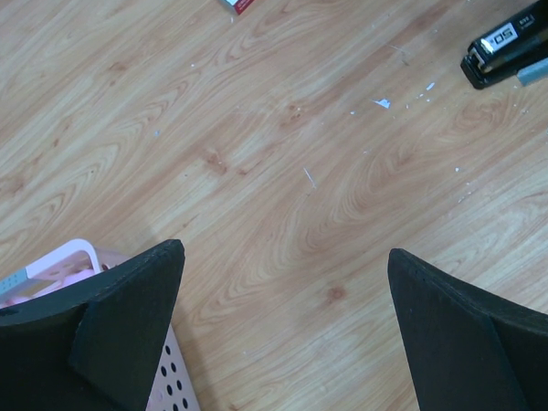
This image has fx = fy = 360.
What's the depth to the spot at pixel (433, 309)? [m] No need to be exact. Tell me briefly.
=> 0.10 metres.
how far is it the spot at pixel (358, 349) to the spot at pixel (384, 20)
[m] No need to be exact. Tell me briefly.
=> Around 0.30 metres, point to point.
I need to know which is nearer the camera, the spot at pixel (323, 151) or the spot at pixel (508, 318). Tell me briefly.
=> The nearer one is the spot at pixel (508, 318).
Out of the spot at pixel (511, 321) and the spot at pixel (384, 20), which one is the farther away? Tell me briefly.
=> The spot at pixel (384, 20) is farther.
